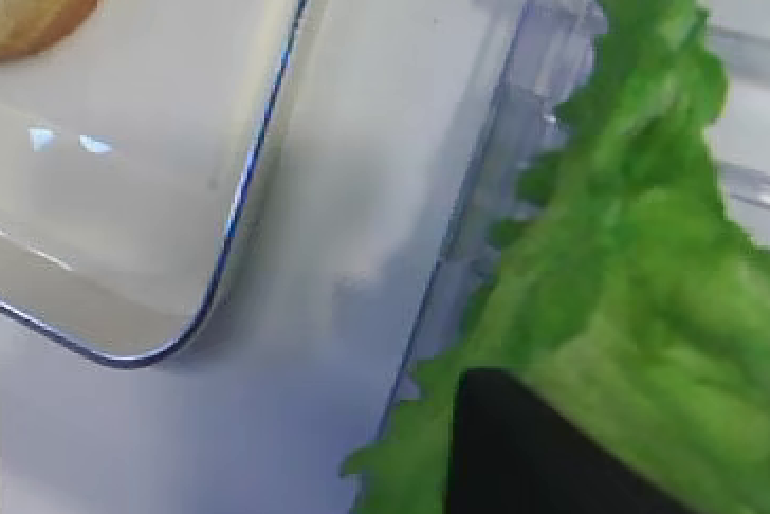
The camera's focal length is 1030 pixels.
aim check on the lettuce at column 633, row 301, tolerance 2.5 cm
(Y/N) N.
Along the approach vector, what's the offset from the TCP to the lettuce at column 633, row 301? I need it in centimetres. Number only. 3.0
